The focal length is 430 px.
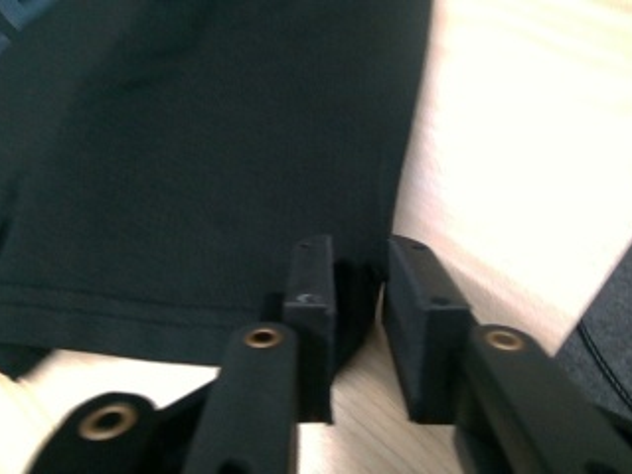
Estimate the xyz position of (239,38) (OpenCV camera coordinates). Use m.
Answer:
(-0.029, -0.075, 0.161)

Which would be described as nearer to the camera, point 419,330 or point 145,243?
point 419,330

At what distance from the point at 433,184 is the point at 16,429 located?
0.145 m

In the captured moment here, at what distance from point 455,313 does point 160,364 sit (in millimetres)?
78

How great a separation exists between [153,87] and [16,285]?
82mm

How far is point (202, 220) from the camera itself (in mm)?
128

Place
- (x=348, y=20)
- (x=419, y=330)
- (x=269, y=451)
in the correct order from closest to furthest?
(x=269, y=451), (x=419, y=330), (x=348, y=20)

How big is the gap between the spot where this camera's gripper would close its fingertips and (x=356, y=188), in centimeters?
2.1

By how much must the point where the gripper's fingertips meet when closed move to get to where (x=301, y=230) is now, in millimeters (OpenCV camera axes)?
(-13, -8, 5)

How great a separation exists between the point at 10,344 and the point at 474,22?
6.84 inches

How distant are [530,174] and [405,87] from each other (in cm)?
4.3

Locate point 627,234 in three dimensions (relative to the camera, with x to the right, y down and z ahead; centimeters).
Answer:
(8.1, -0.1, 11.0)

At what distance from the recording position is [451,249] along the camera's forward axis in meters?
0.119

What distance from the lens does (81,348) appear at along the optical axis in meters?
0.116

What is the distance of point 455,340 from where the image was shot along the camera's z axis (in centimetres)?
7.0

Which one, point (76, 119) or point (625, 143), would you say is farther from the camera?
point (76, 119)

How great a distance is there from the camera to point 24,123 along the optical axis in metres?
0.164

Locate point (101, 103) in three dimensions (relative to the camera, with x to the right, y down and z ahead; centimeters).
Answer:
(-7.9, -4.9, 15.7)

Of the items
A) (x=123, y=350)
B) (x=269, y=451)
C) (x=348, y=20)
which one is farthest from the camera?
(x=348, y=20)

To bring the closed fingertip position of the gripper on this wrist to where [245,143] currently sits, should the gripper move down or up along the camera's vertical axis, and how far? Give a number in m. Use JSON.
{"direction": "up", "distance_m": 0.037}

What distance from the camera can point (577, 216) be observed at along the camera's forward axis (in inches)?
4.50

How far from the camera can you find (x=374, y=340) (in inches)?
3.81

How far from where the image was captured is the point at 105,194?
0.138m

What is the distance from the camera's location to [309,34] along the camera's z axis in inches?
6.02

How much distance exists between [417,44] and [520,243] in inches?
2.66

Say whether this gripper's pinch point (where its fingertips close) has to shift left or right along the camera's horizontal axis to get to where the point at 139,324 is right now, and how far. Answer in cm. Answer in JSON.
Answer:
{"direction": "left", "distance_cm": 5.7}
